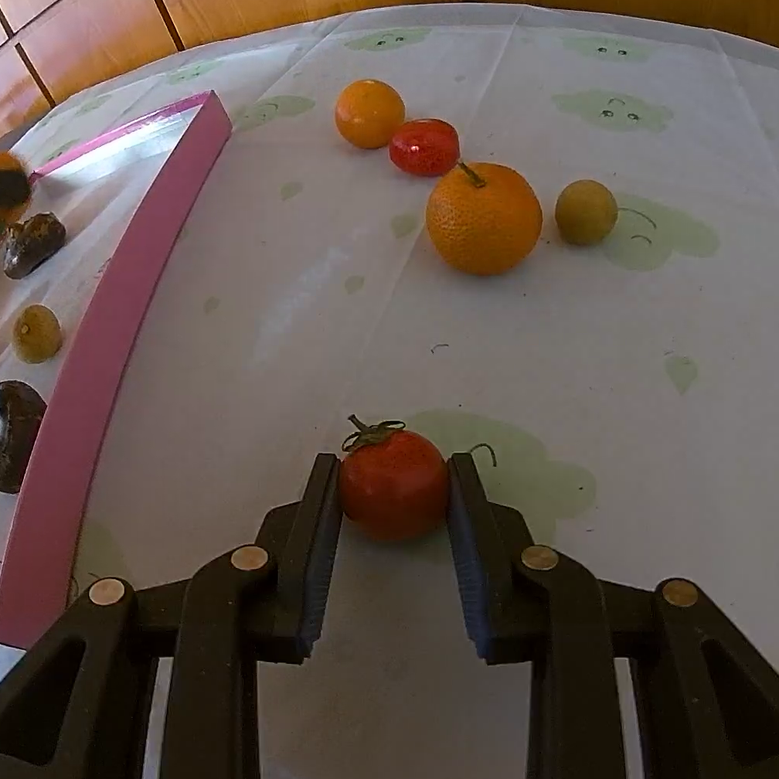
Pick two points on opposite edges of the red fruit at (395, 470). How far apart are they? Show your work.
Real size ≈ 3.0 cm
Edges: (387, 540), (401, 423)
Apparent size = √((401 - 387)² + (540 - 423)²) = 118 px
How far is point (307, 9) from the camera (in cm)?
42.1
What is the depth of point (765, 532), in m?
0.097
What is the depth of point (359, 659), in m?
0.103
